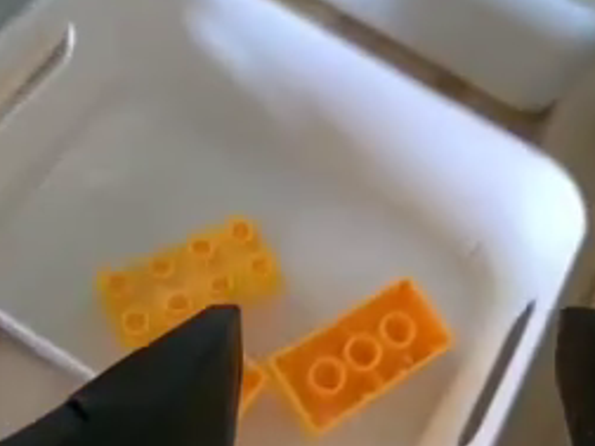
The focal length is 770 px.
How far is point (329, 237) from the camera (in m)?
0.315
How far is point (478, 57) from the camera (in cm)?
34.7
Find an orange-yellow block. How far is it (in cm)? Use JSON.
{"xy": [371, 348], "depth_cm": 27.7}
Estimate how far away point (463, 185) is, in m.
0.288
